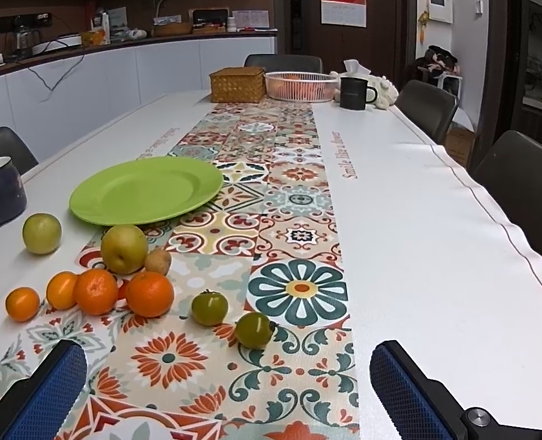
(1) Need the farther of the spot at (37, 125) and the spot at (201, 250) from the camera.
Solution: The more distant is the spot at (37, 125).
(2) Need the farther of the spot at (212, 218) and the spot at (150, 282) from the camera.
Solution: The more distant is the spot at (212, 218).
(3) Need the farther of the spot at (37, 204) and the spot at (314, 11) from the camera.
Solution: The more distant is the spot at (314, 11).
(4) the camera and the spot at (124, 117) less than 230 centimetres apart?
Solution: Yes.
(5) If you measured straight from the spot at (37, 204) to the spot at (201, 250) with a ruler, what would you get?
Solution: I'd say 32 centimetres.
(6) Find the distance between the spot at (314, 11) and the spot at (37, 125).
Solution: My estimate is 198 centimetres.
(7) Measure how far the spot at (124, 117) and the spot at (150, 282) are from each other.
Solution: My estimate is 84 centimetres.
